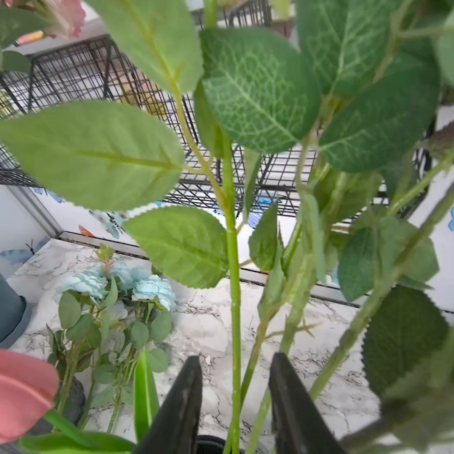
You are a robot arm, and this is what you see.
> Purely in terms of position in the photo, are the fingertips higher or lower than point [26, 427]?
Higher
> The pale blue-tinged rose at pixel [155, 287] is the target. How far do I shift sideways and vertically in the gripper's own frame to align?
5.1 inches left, 7.8 inches down
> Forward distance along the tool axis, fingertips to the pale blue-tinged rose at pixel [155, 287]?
About 11.3 inches
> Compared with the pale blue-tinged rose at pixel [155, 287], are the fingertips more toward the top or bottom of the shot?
Bottom
